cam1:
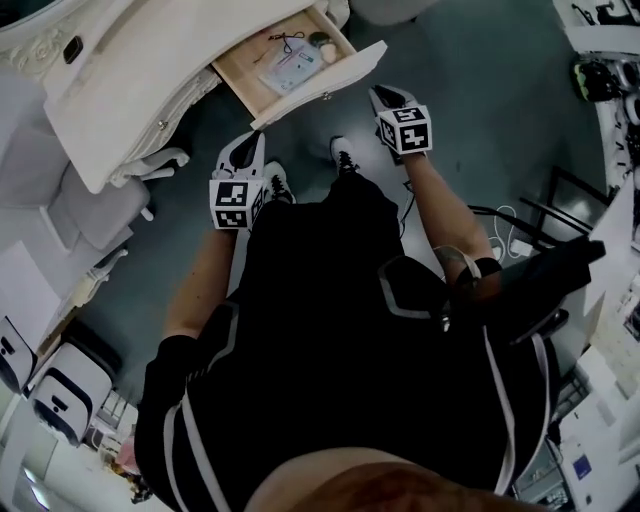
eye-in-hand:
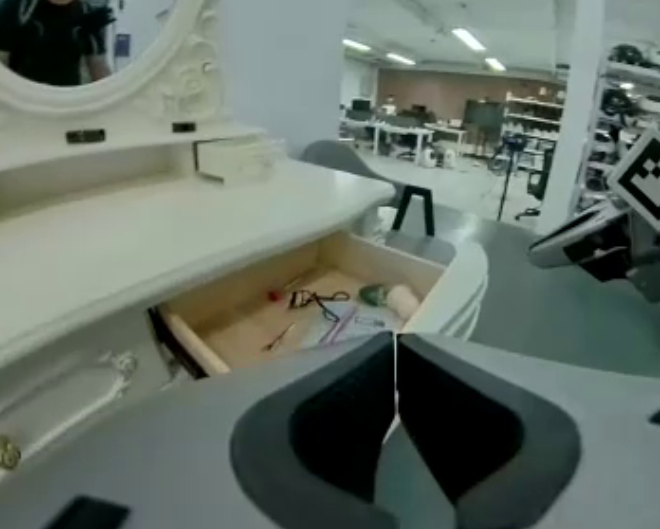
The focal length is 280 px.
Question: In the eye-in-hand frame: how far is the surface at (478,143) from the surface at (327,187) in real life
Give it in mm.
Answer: 4976 millimetres.

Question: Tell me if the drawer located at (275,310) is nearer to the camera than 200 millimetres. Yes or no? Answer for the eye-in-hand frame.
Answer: No.

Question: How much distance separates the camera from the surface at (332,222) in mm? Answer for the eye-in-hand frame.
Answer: 430 millimetres.

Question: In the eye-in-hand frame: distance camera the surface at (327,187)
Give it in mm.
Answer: 553 millimetres.

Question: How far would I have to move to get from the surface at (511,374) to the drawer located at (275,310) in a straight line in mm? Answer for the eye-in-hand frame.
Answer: 400 millimetres.

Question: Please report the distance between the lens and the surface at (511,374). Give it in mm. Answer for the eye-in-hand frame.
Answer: 73 millimetres.

